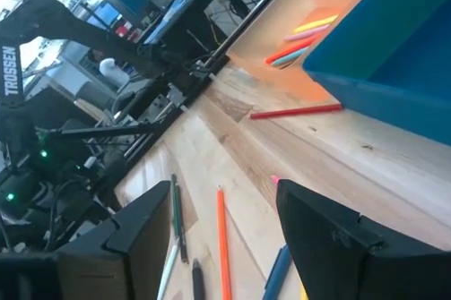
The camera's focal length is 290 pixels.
Interpolating halfway from the red pencil seen at (330, 107) toward the orange pencil seen at (226, 283), is the new point to the left or right of where you started?
left

If this photo were mirrored horizontally, would the red pencil seen at (330, 107) appear to the left or right of the orange pencil seen at (226, 283)?
left

